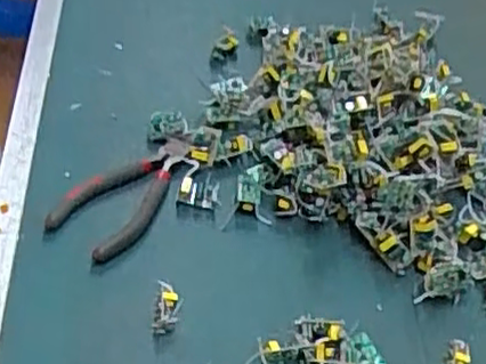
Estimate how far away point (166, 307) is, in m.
0.43
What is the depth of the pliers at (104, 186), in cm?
48.8
